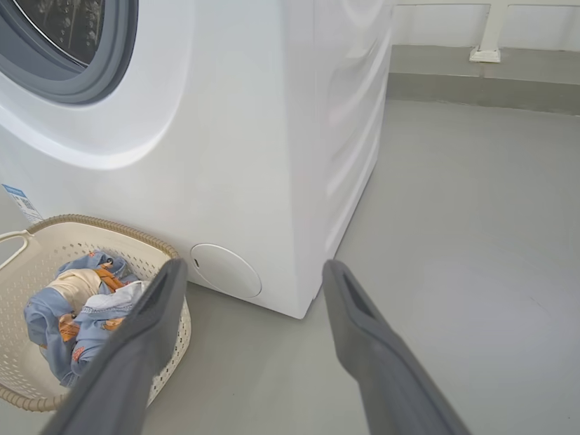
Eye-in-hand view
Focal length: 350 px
Which of the two, the spot at x=113, y=365 or the spot at x=360, y=83, is further from the camera?
Options: the spot at x=360, y=83 | the spot at x=113, y=365
the spot at x=360, y=83
From the camera, how far is the spot at x=361, y=20?
Options: 0.415 m | 1.119 m | 0.681 m
0.415 m
Tell me which of the spot at x=276, y=426 and the spot at x=565, y=212 sits nearer to the lens.
Options: the spot at x=276, y=426 | the spot at x=565, y=212
the spot at x=276, y=426
Please tell me the depth of the spot at x=301, y=313 as seen from the camera.
Options: 0.469 m | 0.120 m | 0.237 m | 0.060 m
0.469 m
